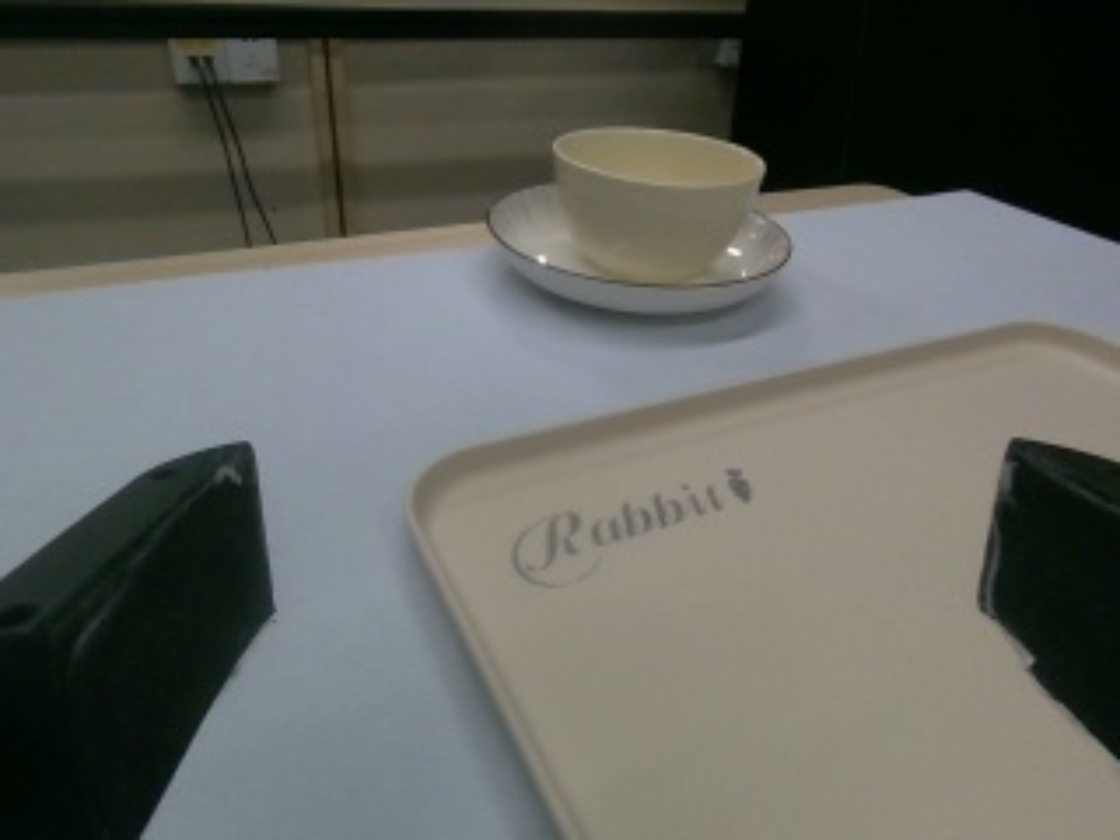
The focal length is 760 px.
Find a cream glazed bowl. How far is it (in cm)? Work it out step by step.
Pixel: (656, 187)
Opposite edges: (561, 204), (754, 204)
Size in the image = 754 - 561 = 193 px
Physical size: about 10.4 cm
Distance = focal length * physical size / size in the image = 760 * 10.4 / 193 = 41.0 cm
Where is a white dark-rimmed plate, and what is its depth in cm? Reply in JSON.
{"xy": [526, 225], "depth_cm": 48.8}
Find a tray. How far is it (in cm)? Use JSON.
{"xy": [701, 554], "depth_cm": 26.2}
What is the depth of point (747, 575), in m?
0.25
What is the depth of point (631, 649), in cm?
22.7
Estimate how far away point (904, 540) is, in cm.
27.3
